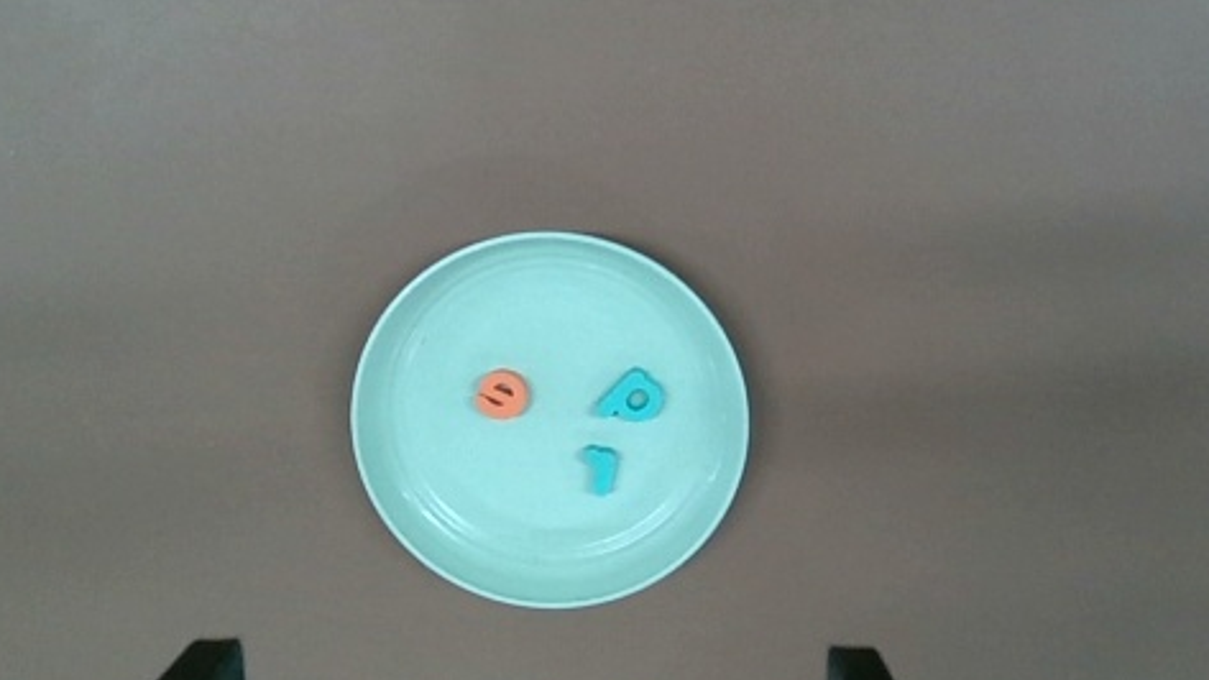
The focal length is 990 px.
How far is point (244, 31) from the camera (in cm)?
47.7
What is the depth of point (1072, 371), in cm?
50.1
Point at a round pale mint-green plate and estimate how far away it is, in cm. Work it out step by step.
Location: (492, 502)
Endpoints: (354, 420), (747, 420)
Size in the image = 747 - 354 = 393 px
Real size: about 19.8 cm
Distance = focal length * real size / size in the image = 990 * 19.8 / 393 = 49.9 cm
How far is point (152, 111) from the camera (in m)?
0.487
